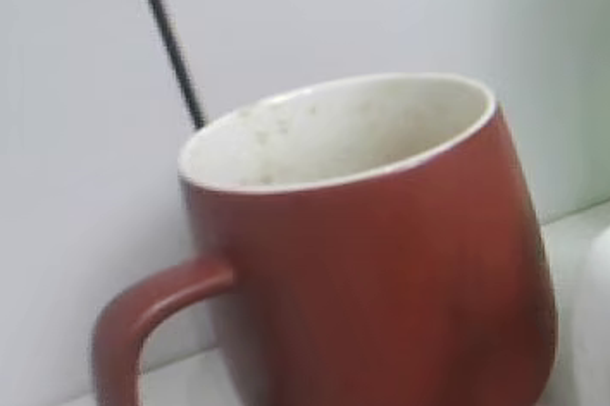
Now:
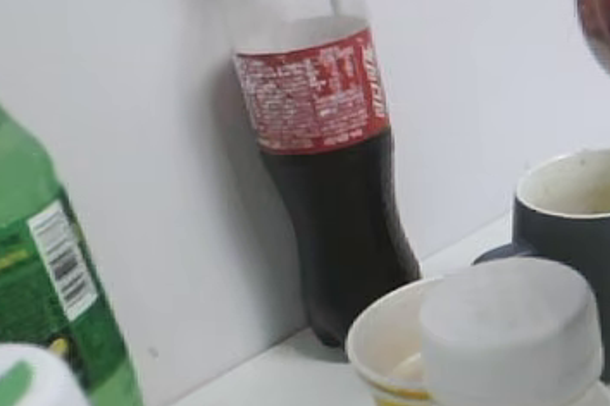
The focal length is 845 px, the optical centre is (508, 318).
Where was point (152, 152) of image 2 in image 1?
out of view
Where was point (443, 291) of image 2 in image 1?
out of view
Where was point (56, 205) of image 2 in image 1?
out of view
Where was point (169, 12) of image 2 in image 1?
out of view
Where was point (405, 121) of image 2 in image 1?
out of view
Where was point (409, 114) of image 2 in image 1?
out of view
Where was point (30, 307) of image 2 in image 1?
out of view
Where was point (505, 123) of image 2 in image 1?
out of view
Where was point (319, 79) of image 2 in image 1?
out of view
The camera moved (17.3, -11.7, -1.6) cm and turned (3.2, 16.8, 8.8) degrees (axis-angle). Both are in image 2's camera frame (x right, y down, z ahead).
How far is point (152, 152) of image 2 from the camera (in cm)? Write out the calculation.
Same point in image 1: out of view, so can't triangulate
Depth ~ 38.1 cm
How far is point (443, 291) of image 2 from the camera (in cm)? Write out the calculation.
Same point in image 1: out of view, so can't triangulate
Depth ~ 18.8 cm
